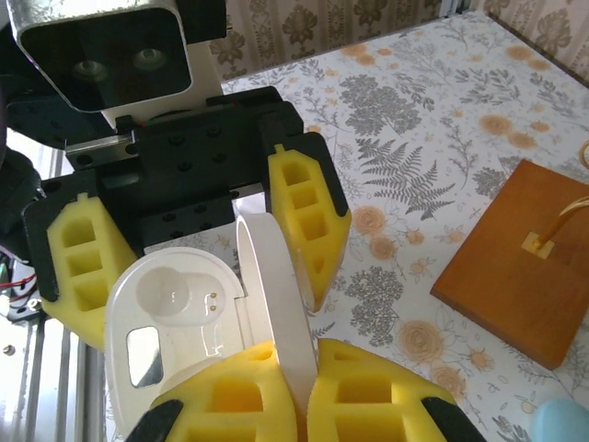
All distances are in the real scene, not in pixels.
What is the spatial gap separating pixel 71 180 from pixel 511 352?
37.0cm

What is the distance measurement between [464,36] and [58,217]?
0.696m

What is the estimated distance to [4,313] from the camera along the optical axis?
16.13 inches

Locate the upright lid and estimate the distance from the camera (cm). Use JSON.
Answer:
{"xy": [271, 295], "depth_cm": 7.6}

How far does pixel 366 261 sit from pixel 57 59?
343 millimetres

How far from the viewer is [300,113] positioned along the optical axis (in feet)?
1.807

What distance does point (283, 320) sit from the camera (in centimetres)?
7.4

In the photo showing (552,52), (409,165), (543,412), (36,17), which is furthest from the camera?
(552,52)

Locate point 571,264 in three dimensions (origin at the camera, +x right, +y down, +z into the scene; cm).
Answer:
(27.0, 4.3, 35.0)

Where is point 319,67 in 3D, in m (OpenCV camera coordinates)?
(0.039, -0.262, 0.613)

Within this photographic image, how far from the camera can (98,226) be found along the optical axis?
0.129 m

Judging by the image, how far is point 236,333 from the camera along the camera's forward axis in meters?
0.107

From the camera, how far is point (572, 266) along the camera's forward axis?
1.144 feet

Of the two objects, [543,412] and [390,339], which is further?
[390,339]

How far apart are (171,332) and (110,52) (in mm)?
84

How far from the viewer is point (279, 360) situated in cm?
7.3

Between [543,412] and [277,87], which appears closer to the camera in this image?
[543,412]

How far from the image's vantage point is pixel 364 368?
7.3 cm
